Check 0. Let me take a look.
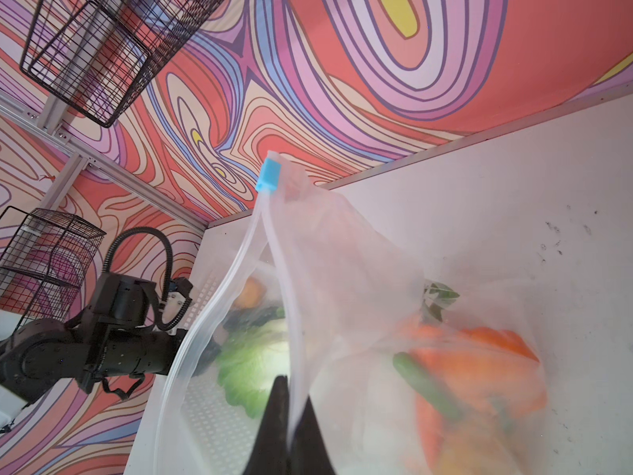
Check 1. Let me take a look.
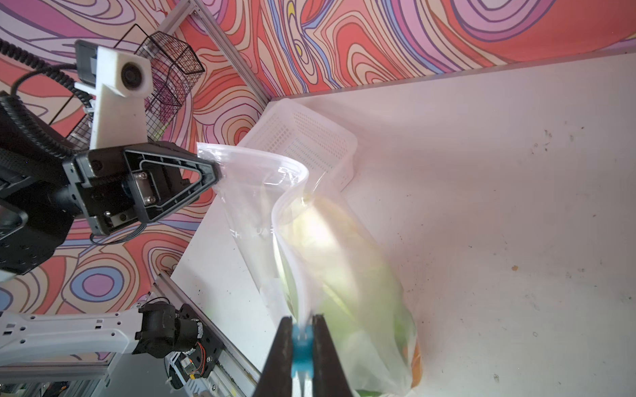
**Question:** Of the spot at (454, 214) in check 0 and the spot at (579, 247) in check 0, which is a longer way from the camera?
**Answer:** spot at (454, 214) in check 0

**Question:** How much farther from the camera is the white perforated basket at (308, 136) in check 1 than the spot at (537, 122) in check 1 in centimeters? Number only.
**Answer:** 25.8

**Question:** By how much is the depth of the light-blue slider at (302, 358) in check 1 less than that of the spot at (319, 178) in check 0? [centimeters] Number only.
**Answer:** 55.0

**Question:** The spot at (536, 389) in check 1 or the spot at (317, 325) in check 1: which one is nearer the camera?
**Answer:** spot at (317, 325) in check 1

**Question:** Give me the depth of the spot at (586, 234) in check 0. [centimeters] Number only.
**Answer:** 32.5

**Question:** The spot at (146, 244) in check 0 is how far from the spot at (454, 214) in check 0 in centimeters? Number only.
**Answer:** 78.2

